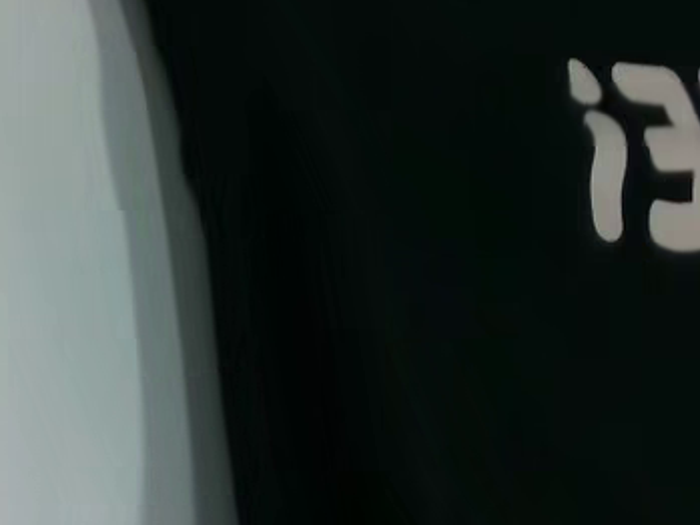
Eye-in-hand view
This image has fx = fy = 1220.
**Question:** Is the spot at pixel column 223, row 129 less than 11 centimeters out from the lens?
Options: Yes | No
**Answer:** No

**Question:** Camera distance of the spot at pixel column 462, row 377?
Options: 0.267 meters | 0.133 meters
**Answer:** 0.267 meters

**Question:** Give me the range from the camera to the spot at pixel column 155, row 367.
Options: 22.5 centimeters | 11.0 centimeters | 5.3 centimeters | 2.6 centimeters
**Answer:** 22.5 centimeters

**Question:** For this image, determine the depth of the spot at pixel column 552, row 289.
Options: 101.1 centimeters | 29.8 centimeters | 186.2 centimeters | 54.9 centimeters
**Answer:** 29.8 centimeters

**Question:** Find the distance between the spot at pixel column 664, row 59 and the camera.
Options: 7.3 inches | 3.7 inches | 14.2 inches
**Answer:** 14.2 inches

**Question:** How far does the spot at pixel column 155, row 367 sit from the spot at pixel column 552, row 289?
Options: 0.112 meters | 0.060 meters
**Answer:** 0.112 meters

